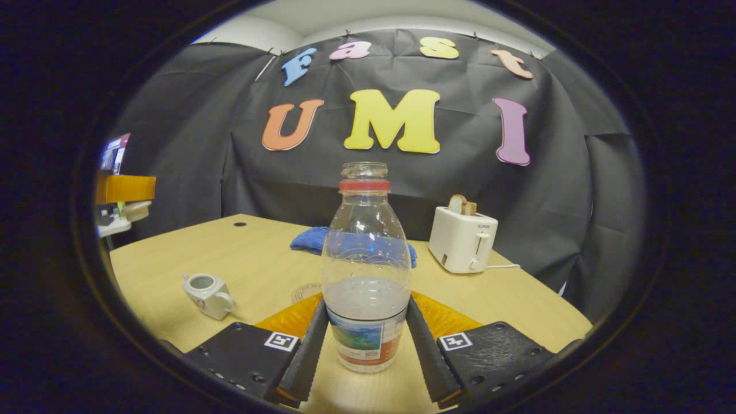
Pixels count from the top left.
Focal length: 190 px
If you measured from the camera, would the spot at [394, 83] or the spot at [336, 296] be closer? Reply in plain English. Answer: From the camera's viewpoint, the closer of the spot at [394, 83] and the spot at [336, 296] is the spot at [336, 296].
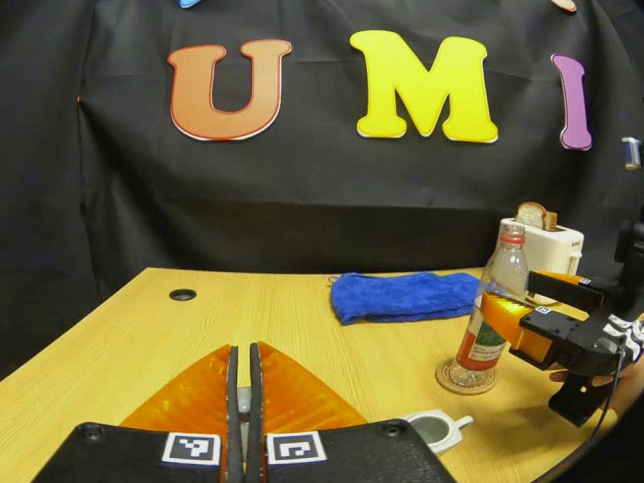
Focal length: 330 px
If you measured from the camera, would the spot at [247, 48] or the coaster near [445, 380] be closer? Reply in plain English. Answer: From the camera's viewpoint, the closer of the spot at [247, 48] and the coaster near [445, 380] is the coaster near [445, 380].
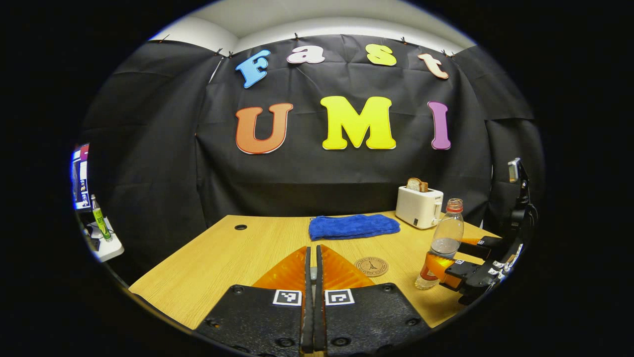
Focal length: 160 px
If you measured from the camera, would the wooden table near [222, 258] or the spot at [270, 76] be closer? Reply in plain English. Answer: From the camera's viewpoint, the closer of the wooden table near [222, 258] and the spot at [270, 76] is the wooden table near [222, 258].
